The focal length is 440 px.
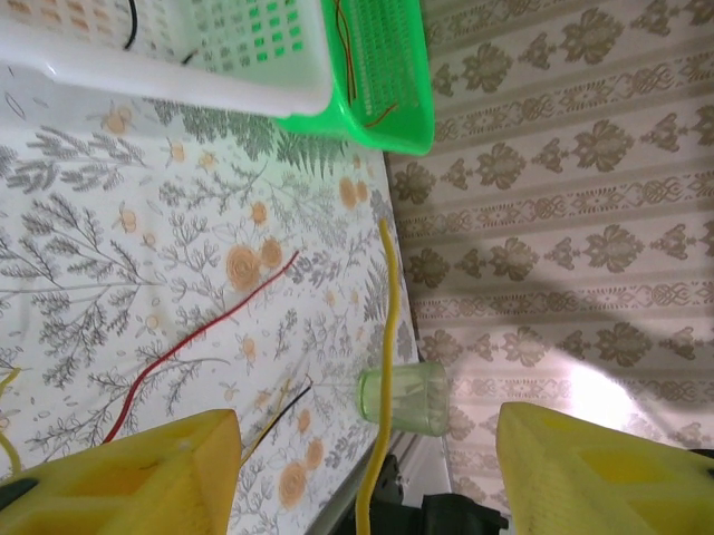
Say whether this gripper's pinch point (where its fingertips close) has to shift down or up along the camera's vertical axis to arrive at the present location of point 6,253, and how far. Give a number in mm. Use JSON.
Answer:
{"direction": "up", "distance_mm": 42}

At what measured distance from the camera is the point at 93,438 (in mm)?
244

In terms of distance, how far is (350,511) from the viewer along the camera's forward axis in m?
0.466

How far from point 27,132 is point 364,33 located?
0.447m

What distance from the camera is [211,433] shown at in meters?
0.080

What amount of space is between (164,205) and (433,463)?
1.994ft

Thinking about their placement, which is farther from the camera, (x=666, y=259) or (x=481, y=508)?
(x=666, y=259)

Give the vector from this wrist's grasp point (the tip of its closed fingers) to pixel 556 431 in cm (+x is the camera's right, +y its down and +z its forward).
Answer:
(3.3, -0.5, -1.7)

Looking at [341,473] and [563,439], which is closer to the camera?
[563,439]

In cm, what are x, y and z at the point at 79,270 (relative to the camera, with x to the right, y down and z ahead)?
(-16.1, 0.1, 24.7)

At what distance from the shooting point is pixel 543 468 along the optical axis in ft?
0.235

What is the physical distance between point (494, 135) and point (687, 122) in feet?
0.764

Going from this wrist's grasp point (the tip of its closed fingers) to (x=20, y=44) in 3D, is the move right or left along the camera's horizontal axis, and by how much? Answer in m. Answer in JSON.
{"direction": "left", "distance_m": 0.109}

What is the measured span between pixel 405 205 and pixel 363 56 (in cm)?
24.0

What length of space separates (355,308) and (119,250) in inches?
11.96

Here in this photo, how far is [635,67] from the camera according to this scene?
54.5 cm

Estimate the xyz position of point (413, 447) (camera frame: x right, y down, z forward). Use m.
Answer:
(0.078, 0.265, 0.641)

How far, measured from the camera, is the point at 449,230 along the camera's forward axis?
0.693m

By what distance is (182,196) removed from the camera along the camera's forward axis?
317mm

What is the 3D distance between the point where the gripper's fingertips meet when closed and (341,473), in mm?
421

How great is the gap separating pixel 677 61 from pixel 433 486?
689mm

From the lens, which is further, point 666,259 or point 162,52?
point 666,259

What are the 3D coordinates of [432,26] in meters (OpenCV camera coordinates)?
(0.106, -0.359, 0.640)

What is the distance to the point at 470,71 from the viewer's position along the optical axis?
24.82 inches

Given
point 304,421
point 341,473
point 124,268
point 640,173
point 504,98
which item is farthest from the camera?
point 504,98

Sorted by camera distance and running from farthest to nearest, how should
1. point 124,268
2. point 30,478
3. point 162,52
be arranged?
1. point 162,52
2. point 124,268
3. point 30,478

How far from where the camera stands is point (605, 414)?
0.649 m
